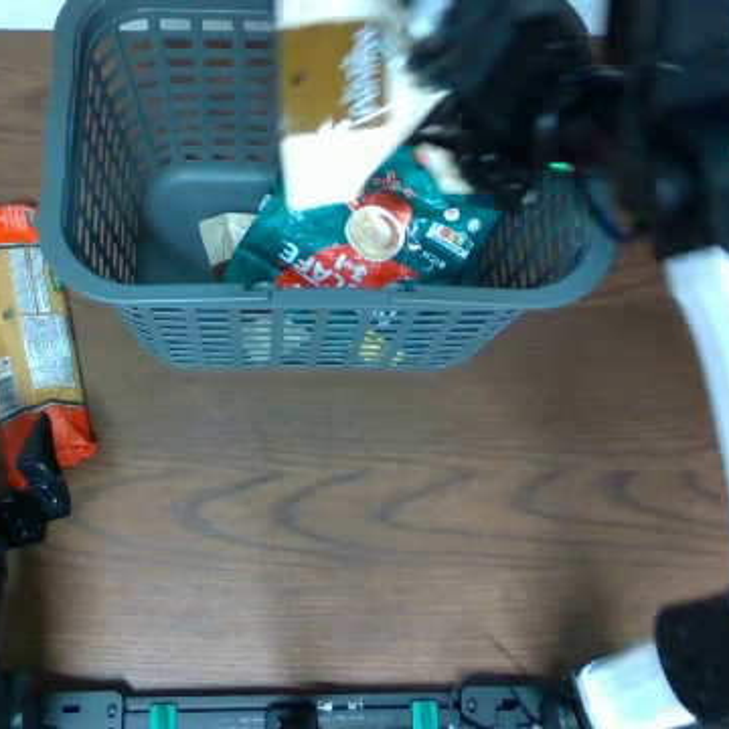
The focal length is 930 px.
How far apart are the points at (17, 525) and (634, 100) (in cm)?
52.9
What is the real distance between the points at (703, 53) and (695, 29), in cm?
1.3
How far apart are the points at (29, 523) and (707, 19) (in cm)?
56.7
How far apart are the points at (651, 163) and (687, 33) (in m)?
0.070
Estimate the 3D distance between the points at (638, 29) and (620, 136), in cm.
5.3
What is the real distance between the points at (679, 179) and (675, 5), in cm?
8.4
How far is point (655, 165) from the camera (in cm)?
41.1
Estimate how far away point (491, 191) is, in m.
0.557
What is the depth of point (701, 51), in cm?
43.5
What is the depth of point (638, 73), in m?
0.465
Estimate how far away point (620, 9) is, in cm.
44.9
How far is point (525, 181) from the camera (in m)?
0.571
